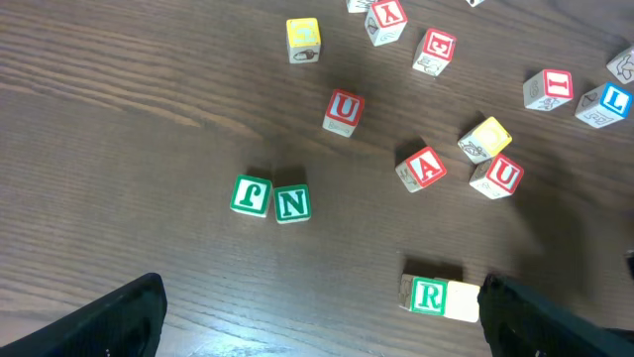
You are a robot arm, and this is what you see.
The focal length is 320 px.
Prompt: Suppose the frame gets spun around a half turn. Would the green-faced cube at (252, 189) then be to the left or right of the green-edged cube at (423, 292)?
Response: right

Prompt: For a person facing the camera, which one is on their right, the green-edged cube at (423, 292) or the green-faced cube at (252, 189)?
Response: the green-faced cube

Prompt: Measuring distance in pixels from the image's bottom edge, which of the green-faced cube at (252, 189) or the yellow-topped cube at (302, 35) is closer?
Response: the green-faced cube

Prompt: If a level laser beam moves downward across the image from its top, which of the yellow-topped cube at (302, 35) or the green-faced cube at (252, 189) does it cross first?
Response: the yellow-topped cube

